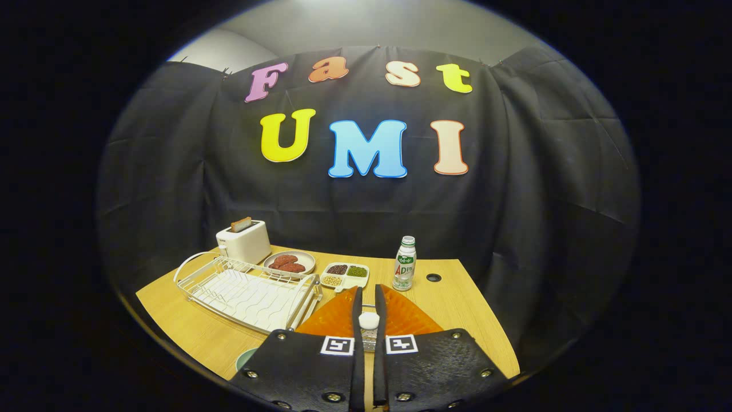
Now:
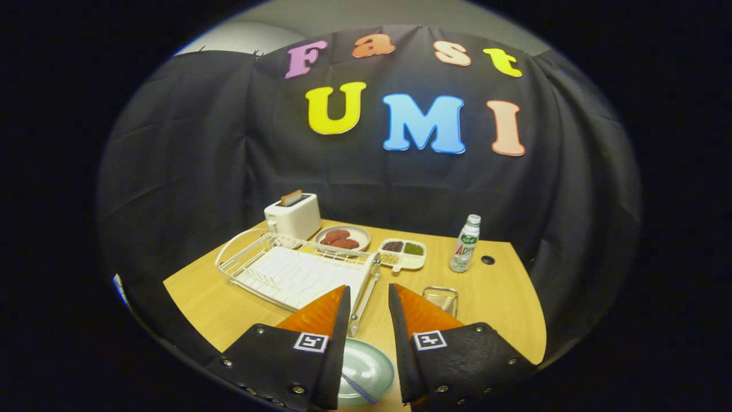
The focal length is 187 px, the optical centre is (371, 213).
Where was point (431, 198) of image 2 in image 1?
[375, 222]
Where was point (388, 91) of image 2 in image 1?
[335, 117]
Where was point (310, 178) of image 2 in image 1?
[261, 205]
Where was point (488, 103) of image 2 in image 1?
[432, 124]
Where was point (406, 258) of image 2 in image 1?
[349, 280]
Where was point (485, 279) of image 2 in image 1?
[430, 296]
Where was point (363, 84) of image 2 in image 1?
[313, 112]
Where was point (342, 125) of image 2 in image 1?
[291, 152]
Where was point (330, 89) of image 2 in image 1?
[283, 116]
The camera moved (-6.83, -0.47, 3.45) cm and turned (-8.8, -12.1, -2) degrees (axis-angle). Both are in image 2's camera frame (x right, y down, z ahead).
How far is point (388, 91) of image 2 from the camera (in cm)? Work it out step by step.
Match in image 1: (335, 117)
Lens distortion: too large to triangulate
Depth by eye ~ 65.2 cm
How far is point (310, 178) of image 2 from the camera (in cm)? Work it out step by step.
Match in image 1: (261, 205)
Lens distortion: too large to triangulate
Depth by eye ~ 88.3 cm
